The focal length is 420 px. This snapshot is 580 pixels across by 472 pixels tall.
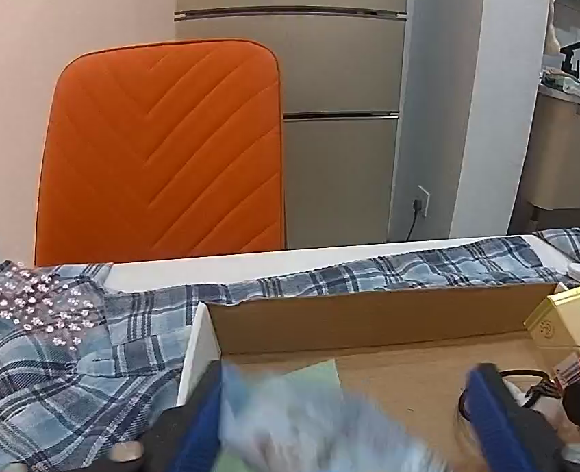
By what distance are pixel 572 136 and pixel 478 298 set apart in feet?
4.063

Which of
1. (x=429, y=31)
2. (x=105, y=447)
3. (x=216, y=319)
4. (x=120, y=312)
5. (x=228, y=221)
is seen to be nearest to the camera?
(x=105, y=447)

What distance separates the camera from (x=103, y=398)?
213 millimetres

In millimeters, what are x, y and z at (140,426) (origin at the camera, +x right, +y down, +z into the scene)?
(-81, 97, 195)

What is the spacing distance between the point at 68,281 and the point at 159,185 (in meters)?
0.250

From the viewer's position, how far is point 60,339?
0.799 feet

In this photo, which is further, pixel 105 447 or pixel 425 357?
pixel 425 357

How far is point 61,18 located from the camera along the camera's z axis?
115.4 centimetres

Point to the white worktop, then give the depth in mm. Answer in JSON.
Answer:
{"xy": [213, 268], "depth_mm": 351}

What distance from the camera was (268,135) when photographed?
482 mm

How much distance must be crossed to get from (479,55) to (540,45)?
0.740 ft

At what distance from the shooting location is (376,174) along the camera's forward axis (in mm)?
1042

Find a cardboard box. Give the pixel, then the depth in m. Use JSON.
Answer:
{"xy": [385, 312], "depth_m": 0.249}

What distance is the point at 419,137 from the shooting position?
1404mm

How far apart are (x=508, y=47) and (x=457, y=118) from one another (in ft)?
0.889

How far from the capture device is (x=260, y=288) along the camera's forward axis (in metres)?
0.321

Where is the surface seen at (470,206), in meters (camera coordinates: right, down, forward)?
(0.557, -0.097, 1.225)

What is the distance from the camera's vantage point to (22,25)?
1.125 m

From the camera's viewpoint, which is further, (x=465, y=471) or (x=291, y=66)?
(x=291, y=66)
